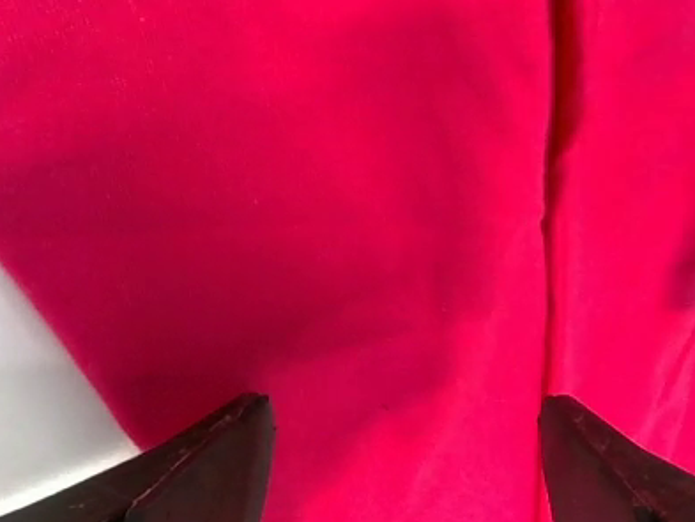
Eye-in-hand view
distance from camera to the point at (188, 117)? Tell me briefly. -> The camera sees the point at (188, 117) at a depth of 11.9 centimeters.
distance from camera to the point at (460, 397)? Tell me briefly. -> The camera sees the point at (460, 397) at a depth of 17.6 centimeters.
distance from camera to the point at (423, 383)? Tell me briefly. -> The camera sees the point at (423, 383) at a depth of 16.8 centimeters.
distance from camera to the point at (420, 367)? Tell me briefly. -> The camera sees the point at (420, 367) at a depth of 16.5 centimeters.
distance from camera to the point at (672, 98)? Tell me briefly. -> The camera sees the point at (672, 98) at a depth of 16.7 centimeters.
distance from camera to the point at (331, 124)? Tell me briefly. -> The camera sees the point at (331, 124) at a depth of 13.0 centimeters.
